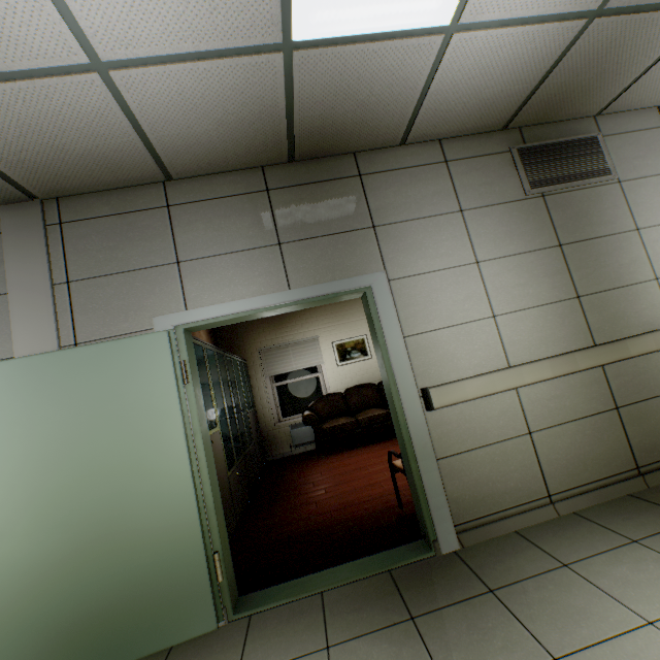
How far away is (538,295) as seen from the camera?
286cm

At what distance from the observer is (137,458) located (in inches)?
88.4

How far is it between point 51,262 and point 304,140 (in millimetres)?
2170

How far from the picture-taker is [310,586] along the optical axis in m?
2.37

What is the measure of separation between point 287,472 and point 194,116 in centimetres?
533

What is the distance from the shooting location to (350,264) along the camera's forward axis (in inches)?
108

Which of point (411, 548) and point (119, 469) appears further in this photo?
point (411, 548)

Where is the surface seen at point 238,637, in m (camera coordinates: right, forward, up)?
(-0.57, 2.07, -1.93)

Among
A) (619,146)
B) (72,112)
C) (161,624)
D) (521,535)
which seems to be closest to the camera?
(72,112)

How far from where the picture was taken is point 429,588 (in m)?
2.11

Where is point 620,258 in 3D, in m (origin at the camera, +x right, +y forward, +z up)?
(2.64, 3.00, 0.65)

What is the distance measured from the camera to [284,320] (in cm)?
766

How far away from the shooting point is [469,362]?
8.88 feet

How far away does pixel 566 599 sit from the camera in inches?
69.8

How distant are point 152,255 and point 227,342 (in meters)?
5.02

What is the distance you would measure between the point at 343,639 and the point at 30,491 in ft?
6.98

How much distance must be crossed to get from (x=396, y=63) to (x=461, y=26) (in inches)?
16.0

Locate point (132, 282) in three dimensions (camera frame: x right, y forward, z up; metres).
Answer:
(-1.53, 2.56, 0.37)

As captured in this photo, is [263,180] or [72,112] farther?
[263,180]

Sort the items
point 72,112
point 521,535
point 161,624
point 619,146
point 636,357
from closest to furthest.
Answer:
point 72,112 < point 161,624 < point 521,535 < point 636,357 < point 619,146

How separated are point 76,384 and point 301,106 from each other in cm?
246

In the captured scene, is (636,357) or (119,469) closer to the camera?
(119,469)

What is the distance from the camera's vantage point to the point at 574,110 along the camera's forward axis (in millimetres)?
3047
